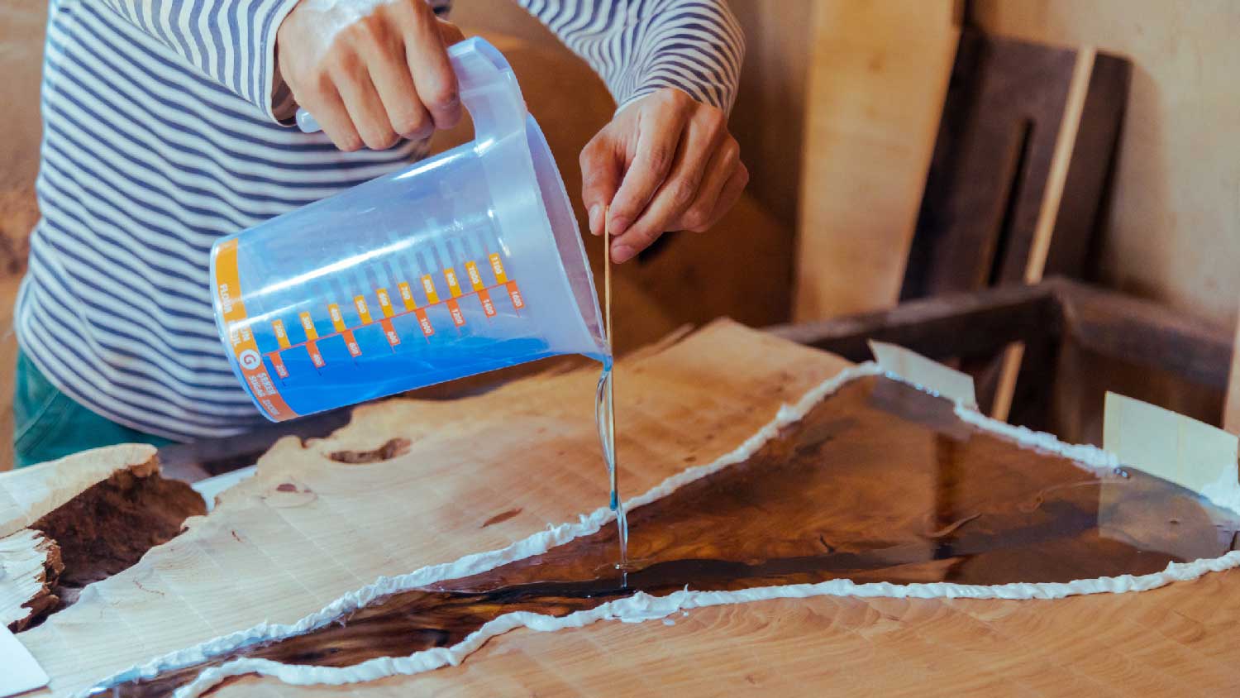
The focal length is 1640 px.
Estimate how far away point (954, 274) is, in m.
1.735
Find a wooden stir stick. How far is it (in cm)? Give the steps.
Location: (610, 347)
Endpoints: (605, 206), (615, 509)
Size in pixels = √((615 − 605)² + (509 − 206)²) = 303 px
True size ≈ 17.7 cm
Depth = focal length × true size / size in pixels = 1640 × 17.7 / 303 = 95.8 cm
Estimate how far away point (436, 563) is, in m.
0.989
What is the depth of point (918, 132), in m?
1.737
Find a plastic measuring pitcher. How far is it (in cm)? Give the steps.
Location: (412, 270)
Endpoints: (233, 362), (565, 191)
Size in pixels = √((565 − 233)² + (362 − 191)²) = 373 px
True size ≈ 20.8 cm
Depth = focal length × true size / size in pixels = 1640 × 20.8 / 373 = 91.5 cm
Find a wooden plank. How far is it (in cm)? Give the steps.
Location: (1046, 218)
Endpoints: (999, 419), (1088, 47)
Size in pixels = √((1088 − 999)² + (419 − 47)²) = 382 px
True size ≈ 36.4 cm
Depth = focal length × true size / size in pixels = 1640 × 36.4 / 382 = 156.3 cm
